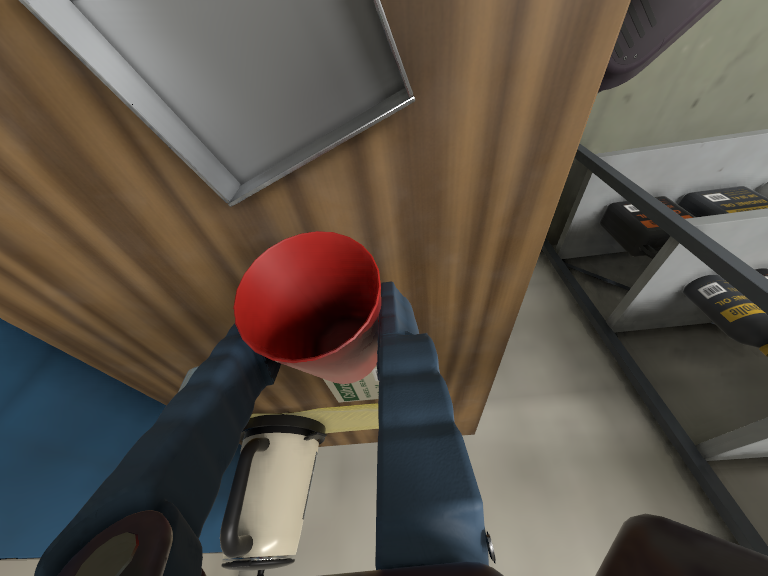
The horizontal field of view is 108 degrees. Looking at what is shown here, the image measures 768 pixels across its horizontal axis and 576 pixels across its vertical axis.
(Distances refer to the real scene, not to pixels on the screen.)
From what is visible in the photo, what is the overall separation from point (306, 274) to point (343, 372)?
67mm

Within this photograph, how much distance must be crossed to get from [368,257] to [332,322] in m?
0.105

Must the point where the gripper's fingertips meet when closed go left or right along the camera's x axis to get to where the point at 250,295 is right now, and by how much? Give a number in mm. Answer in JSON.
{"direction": "left", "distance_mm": 71}

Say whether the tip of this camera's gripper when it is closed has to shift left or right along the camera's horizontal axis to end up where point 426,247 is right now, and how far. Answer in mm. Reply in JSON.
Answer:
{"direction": "right", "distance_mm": 42}

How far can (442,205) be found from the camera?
0.234 meters

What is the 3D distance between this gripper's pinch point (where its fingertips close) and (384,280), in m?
0.105

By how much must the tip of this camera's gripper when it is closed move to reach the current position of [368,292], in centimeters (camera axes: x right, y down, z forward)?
(-0.9, -1.0, -1.0)

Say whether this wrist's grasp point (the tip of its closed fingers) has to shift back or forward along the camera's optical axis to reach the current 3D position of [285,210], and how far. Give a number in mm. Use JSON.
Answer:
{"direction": "forward", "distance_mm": 38}

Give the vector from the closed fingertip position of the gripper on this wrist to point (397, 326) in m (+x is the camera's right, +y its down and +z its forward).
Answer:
(0.007, 0.005, -0.064)

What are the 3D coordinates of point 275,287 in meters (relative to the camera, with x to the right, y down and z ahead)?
(-0.066, 0.000, 0.168)

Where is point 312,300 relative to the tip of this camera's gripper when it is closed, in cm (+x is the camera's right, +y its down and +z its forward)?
(-5.1, -0.4, 0.8)

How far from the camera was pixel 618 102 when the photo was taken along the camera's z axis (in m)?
0.887

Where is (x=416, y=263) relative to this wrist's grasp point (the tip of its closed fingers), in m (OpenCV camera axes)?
(0.034, -0.038, 0.087)

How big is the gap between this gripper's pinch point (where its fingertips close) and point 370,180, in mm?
99

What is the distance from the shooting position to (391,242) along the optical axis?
0.260 meters

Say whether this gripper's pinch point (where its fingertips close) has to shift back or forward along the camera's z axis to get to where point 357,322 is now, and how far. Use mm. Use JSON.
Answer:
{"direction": "forward", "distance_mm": 41}

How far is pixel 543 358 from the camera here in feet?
3.096

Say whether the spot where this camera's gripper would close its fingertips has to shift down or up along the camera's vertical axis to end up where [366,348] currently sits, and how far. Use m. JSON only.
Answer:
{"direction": "down", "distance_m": 0.020}

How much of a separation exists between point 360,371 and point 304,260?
8.1cm

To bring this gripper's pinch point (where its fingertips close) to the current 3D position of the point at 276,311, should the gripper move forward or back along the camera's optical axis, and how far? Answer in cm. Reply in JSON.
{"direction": "back", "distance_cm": 2.0}
